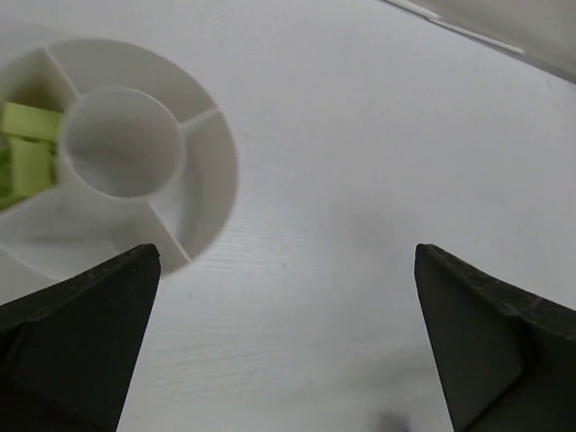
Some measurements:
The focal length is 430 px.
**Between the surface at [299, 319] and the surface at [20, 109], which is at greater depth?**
surface at [299, 319]

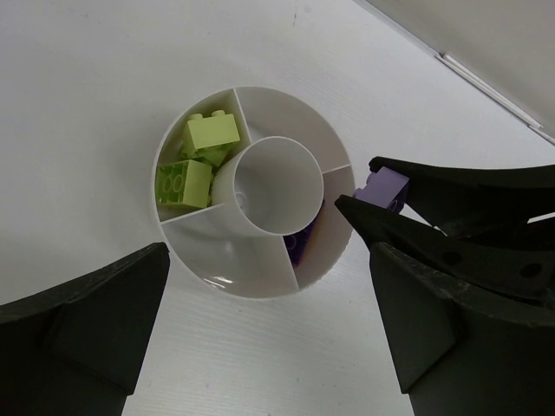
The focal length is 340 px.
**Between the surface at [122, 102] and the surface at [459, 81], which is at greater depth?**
surface at [459, 81]

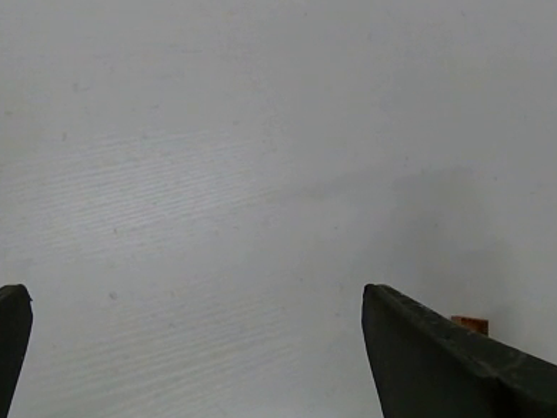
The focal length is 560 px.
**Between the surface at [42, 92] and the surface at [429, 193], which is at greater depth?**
surface at [429, 193]

